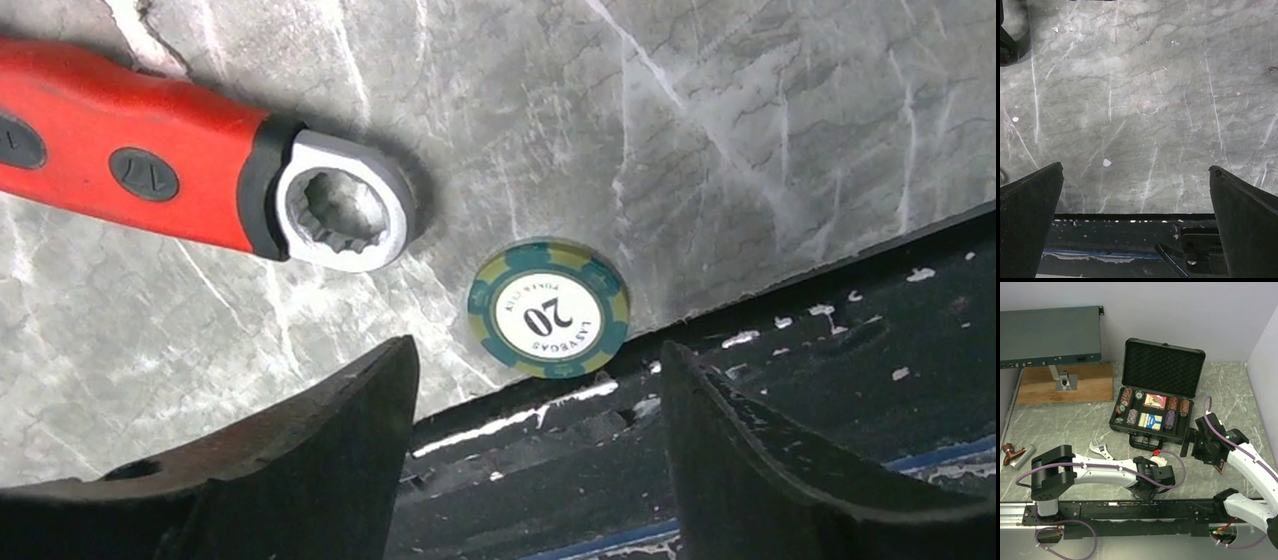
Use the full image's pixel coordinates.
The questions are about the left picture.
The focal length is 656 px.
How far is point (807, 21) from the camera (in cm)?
11.9
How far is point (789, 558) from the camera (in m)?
0.064
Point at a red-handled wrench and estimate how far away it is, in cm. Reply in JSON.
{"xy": [119, 160], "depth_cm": 13.4}
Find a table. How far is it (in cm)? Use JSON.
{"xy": [772, 47], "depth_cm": 12.3}
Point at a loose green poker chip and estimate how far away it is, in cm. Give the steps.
Position in the image: (548, 307)
Endpoints: (467, 308), (628, 308)
Apparent size = 628 - 467 = 161 px
Real size ≈ 4.1 cm
Distance from the camera = focal length · real size / apparent size = 656 · 4.1 / 161 = 16.7 cm
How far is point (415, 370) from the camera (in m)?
0.144
